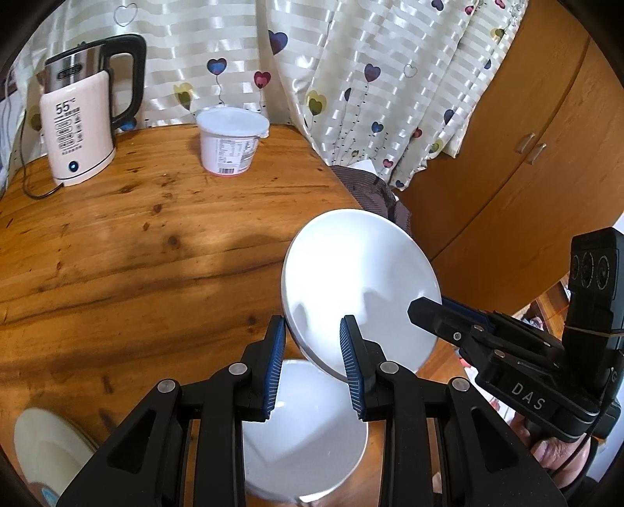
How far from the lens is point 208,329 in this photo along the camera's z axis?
21.8cm

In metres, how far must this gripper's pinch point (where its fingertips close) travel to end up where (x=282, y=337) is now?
0.023

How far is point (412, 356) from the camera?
0.449 ft

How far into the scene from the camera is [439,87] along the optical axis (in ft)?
1.822

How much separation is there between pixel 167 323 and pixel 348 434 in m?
0.198

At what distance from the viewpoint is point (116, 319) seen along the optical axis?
0.596ft

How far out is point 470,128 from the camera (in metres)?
0.653

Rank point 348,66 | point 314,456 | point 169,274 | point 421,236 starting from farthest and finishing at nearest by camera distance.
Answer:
1. point 421,236
2. point 348,66
3. point 169,274
4. point 314,456

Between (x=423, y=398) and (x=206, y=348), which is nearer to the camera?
(x=423, y=398)

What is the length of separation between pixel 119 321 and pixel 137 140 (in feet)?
1.263

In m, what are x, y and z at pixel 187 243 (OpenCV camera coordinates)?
(-0.150, -0.022, 0.265)

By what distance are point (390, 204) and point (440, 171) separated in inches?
12.03

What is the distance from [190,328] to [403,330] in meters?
0.195

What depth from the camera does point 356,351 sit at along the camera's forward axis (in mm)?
89

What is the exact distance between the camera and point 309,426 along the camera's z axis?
18.3 centimetres

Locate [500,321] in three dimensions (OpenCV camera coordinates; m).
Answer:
(0.145, 0.046, 0.135)

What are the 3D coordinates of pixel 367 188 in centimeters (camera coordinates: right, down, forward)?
(18.7, -23.9, 74.8)

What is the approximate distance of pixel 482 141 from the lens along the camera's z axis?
24.88 inches

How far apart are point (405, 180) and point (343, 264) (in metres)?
0.870

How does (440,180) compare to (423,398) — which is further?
(440,180)

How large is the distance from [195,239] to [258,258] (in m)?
0.084

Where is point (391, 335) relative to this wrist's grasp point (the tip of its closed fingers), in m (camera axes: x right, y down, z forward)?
(0.058, 0.018, 0.027)

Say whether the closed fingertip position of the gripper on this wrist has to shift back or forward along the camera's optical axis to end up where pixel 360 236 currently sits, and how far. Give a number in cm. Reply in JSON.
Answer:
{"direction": "forward", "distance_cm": 3.5}

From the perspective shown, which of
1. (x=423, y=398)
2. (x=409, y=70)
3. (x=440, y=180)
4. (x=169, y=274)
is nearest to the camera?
(x=423, y=398)

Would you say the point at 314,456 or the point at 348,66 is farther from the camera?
the point at 348,66

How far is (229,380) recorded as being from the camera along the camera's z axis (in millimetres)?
71

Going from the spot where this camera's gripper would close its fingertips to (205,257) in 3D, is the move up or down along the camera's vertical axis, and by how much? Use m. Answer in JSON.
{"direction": "up", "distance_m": 0.039}
